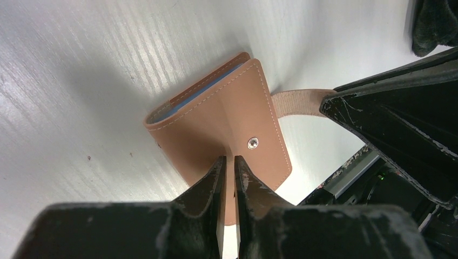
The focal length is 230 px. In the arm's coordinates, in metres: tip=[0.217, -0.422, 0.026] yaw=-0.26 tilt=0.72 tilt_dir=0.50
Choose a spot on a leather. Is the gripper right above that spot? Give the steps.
Leather: at (207, 131)
Going straight down, the gripper lands at: (215, 147)
Gap right in the picture ≈ -0.014 m
Gap up in the picture ≈ 0.022 m
Picture right, in the arm's axes = (cos(yaw), sin(yaw)) = (cos(-0.26), sin(-0.26)) = (0.966, -0.257)
Picture up, in the arm's axes = (-sin(yaw), cos(yaw)) = (0.257, 0.966)
Move = gap right · picture right + gap up · picture up = -0.014 · (0.966, -0.257) + 0.022 · (0.257, 0.966) = (-0.008, 0.025) m
Target = tip + move = (0.217, -0.422) + (-0.008, 0.025) = (0.209, -0.397) m
Length of the move = √((-0.008)² + 0.025²) = 0.026 m
Lined up (within 0.02 m)? 0.026 ≥ 0.02, so no
